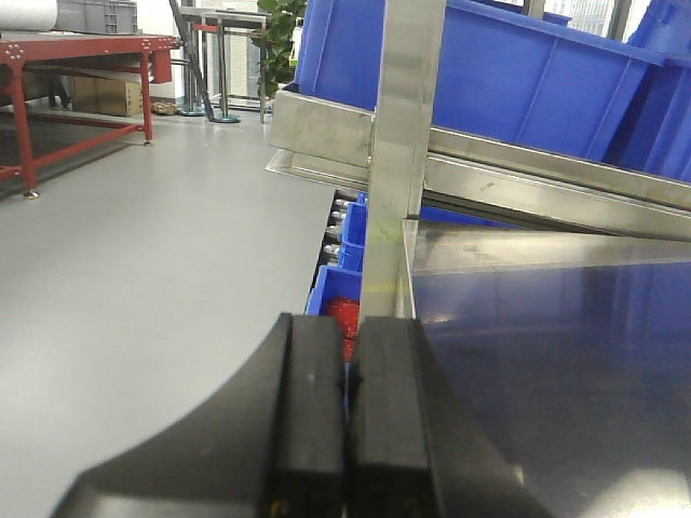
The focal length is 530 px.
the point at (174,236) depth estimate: 2183 millimetres
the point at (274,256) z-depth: 2248 millimetres
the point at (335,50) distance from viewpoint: 692 millimetres
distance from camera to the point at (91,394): 1343 millimetres
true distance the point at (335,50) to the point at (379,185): 201 millimetres
